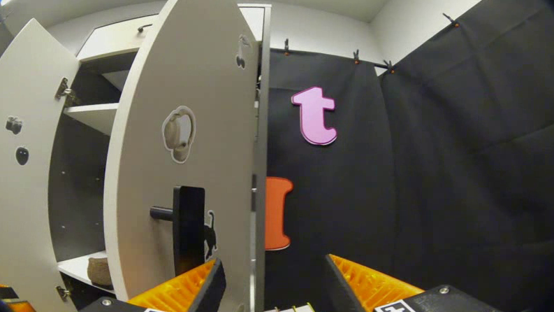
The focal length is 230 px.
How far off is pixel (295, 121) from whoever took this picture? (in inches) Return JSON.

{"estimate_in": 33.2}

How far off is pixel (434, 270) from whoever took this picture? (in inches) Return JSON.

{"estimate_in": 19.7}

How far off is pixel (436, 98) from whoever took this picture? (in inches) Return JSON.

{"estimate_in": 25.0}

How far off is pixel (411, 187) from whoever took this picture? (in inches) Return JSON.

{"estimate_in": 28.4}

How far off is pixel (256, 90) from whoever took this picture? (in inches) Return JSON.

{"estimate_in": 14.5}

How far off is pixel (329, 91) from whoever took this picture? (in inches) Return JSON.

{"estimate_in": 35.2}

